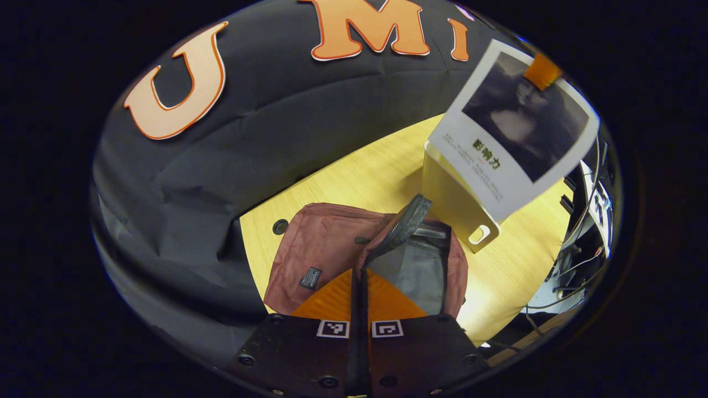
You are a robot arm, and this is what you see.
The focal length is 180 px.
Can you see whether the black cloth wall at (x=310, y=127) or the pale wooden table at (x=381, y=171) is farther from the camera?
the pale wooden table

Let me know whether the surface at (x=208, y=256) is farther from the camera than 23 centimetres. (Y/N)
Y

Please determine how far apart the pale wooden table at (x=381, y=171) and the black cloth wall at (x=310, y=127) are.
approx. 26.2 centimetres

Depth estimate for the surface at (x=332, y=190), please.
approx. 52.8 centimetres

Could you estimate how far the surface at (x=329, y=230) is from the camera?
approx. 35.6 centimetres

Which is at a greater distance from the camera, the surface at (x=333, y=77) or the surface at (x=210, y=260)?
the surface at (x=210, y=260)

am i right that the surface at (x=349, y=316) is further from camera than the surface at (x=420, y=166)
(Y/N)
N

